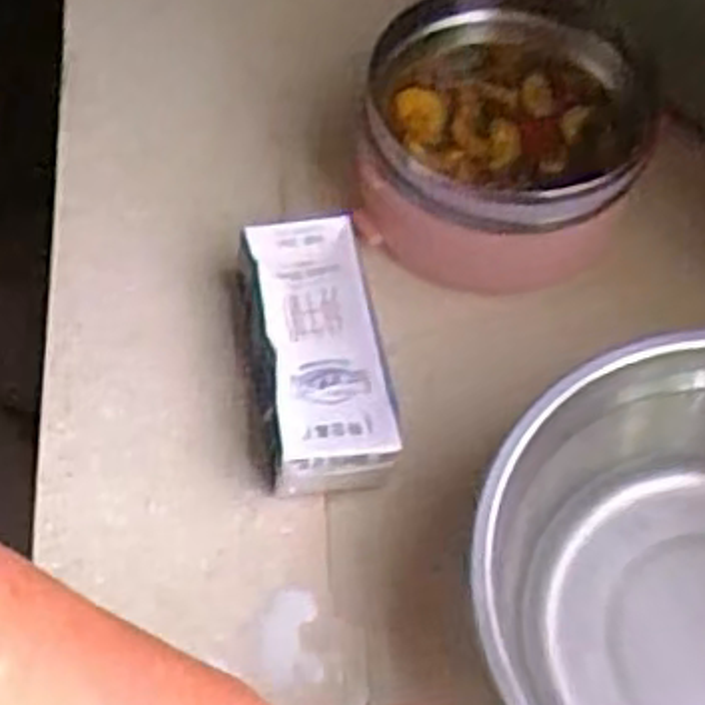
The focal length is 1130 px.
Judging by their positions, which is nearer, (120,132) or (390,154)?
(390,154)

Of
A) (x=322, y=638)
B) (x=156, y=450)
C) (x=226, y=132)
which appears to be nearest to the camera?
(x=322, y=638)

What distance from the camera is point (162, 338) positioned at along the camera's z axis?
0.554m

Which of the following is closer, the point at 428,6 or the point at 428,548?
the point at 428,548

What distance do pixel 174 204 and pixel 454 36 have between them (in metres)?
0.170

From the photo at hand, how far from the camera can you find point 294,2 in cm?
69.7

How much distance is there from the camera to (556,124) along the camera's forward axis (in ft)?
1.878

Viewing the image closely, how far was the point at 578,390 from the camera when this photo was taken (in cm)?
47.8

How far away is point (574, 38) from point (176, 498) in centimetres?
30.5

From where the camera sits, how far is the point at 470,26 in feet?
1.954

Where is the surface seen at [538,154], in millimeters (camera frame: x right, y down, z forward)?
(91, -97, 566)

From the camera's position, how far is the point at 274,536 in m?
0.502

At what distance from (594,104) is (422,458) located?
0.195 meters

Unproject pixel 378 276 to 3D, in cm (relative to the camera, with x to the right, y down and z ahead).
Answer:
(1.3, -3.8, 57.7)

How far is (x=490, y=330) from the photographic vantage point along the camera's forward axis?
56.6cm

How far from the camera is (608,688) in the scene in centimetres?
46.7

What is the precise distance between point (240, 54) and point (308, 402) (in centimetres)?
27.0

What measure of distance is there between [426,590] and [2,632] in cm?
25.0

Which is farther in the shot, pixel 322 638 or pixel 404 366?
pixel 404 366

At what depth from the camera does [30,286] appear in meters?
1.204

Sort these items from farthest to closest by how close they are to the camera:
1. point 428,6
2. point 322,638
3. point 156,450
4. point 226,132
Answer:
point 226,132 > point 428,6 > point 156,450 > point 322,638

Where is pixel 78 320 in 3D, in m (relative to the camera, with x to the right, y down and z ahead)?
(-0.135, -0.016, 0.554)

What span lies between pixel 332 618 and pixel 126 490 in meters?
0.113
